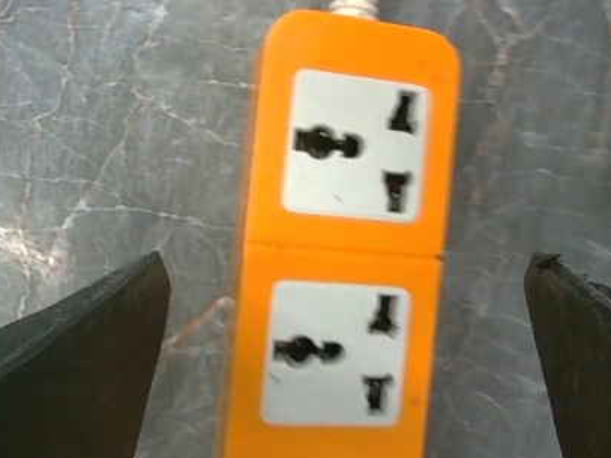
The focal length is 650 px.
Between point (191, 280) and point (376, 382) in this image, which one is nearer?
point (376, 382)

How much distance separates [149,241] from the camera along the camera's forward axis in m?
0.178

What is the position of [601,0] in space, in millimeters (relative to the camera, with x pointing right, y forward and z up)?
(94, 195, 72)

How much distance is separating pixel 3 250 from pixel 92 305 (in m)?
0.073

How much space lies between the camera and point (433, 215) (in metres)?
0.158

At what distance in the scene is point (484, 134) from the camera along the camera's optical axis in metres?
0.192

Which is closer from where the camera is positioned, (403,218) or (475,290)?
(403,218)

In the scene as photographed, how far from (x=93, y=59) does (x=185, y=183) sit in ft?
0.132

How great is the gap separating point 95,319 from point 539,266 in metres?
0.091

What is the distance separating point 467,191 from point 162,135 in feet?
0.293

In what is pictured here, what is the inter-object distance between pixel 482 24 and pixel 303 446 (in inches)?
5.08

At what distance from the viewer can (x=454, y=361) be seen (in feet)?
0.637

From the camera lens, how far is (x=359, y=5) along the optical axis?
16.7cm

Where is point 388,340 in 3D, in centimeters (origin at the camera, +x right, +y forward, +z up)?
(2.0, 15.8, -2.7)

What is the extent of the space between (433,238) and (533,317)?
0.100ft

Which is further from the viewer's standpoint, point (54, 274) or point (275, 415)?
point (54, 274)

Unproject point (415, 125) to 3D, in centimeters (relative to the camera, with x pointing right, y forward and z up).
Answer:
(2.7, 15.6, 2.5)

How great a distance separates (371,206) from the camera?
0.155 meters

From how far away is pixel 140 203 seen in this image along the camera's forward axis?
0.177m

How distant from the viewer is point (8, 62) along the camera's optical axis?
0.556ft

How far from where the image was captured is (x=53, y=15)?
0.559 feet
